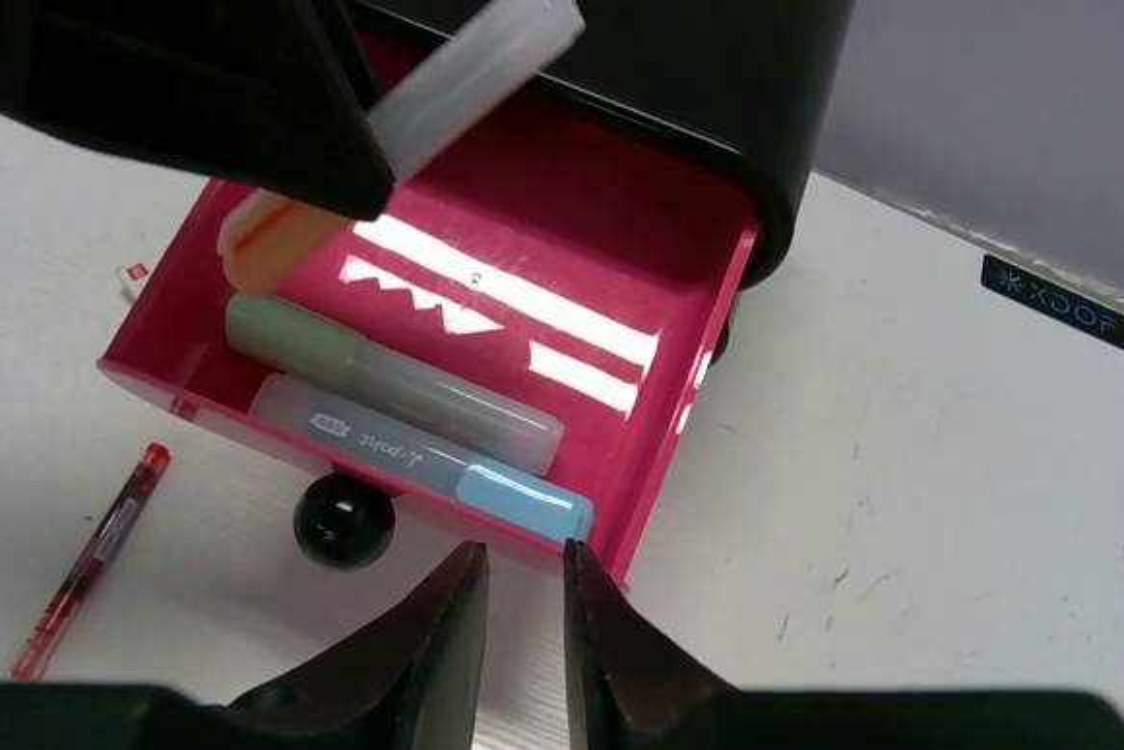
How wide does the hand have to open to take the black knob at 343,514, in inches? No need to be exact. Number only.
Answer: 1
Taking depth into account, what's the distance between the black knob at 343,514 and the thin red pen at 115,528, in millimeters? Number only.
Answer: 165
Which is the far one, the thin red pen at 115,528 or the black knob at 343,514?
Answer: thin red pen
